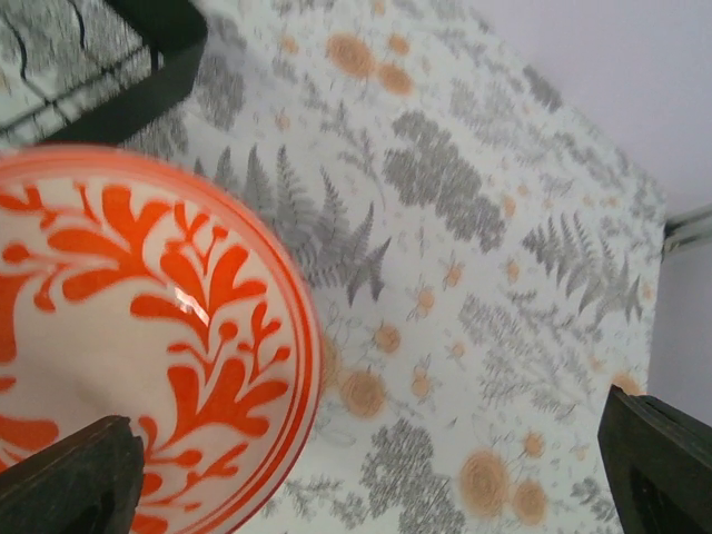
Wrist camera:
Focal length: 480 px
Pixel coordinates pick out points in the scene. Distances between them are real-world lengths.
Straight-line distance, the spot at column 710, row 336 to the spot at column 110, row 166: 21.1 in.
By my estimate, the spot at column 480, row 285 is 14.3 in from the camera.
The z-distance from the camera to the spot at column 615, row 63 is 17.9 in.
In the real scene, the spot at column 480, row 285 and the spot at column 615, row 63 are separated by 10.8 in, point to point.
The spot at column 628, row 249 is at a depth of 18.5 in.
